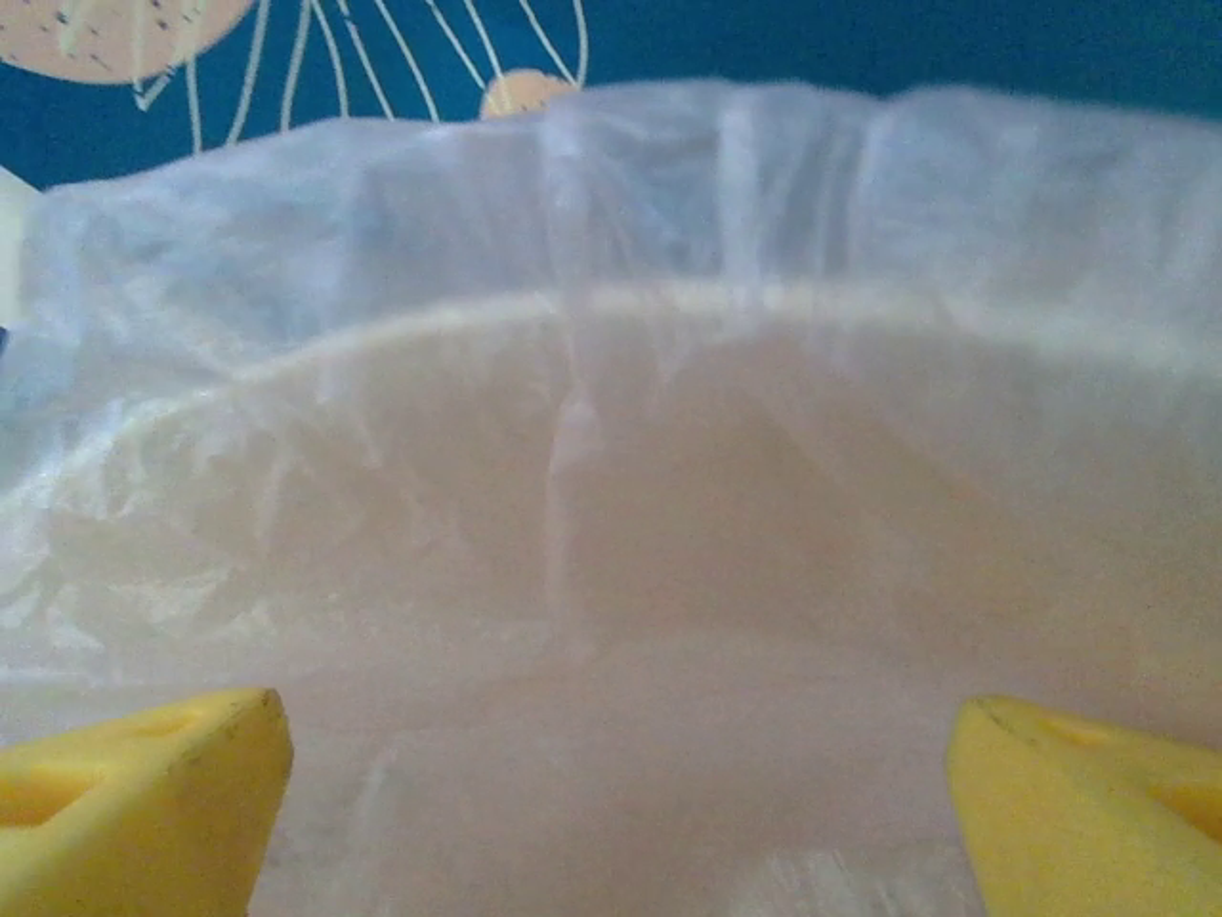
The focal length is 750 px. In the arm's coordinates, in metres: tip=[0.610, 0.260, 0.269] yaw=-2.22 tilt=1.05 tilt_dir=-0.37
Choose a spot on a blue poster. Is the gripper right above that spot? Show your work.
Blue poster: pixel (117, 86)
Going straight down, the gripper lands at: (798, 797)
Error right in the picture ≈ -0.154 m
Error up in the picture ≈ 0.190 m
Picture right, in the arm's axes = (cos(yaw), sin(yaw)) = (cos(-2.22), sin(-2.22)) = (-0.605, -0.797)
Picture up, in the arm's axes = (-sin(yaw), cos(yaw)) = (0.797, -0.605)
Move = error right · picture right + error up · picture up = -0.154 · (-0.605, -0.797) + 0.190 · (0.797, -0.605) = (0.245, 0.008) m
Goal = tip + move = (0.610, 0.260) + (0.245, 0.008) = (0.855, 0.268) m
Length of the move = √(0.245² + 0.008²) = 0.245 m
Lined up (within 0.02 m)? 0.245 ≥ 0.02, so no
